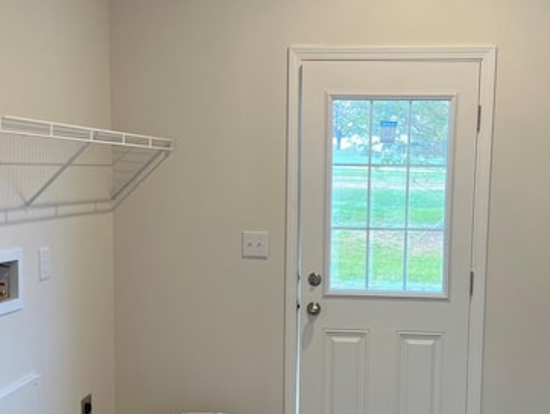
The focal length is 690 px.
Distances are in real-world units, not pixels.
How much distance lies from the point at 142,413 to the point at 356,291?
118 cm

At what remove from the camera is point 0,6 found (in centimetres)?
241

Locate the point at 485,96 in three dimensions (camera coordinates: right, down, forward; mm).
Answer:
(895, -467, 2927)

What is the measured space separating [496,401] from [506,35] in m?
1.59

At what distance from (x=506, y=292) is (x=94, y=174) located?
186 centimetres

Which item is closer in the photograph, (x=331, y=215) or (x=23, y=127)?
(x=23, y=127)

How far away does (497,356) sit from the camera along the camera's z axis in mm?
2969

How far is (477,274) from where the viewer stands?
296 cm

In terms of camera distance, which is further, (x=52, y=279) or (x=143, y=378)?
(x=143, y=378)

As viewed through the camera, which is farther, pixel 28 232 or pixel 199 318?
pixel 199 318

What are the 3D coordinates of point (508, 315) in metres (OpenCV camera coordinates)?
(1.02, 0.48, 2.95)

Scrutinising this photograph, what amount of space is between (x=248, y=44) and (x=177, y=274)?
1.08m

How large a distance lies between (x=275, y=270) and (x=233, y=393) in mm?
620

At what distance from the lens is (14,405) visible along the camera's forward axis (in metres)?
2.47

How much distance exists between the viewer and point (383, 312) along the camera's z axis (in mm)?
3063

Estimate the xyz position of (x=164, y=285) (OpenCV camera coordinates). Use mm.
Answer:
(-507, 364, 3228)

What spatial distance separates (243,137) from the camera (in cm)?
313

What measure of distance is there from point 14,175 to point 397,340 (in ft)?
5.62

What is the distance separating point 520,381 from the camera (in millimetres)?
2951

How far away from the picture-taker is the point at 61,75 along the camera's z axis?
280cm

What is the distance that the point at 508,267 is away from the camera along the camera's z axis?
116 inches
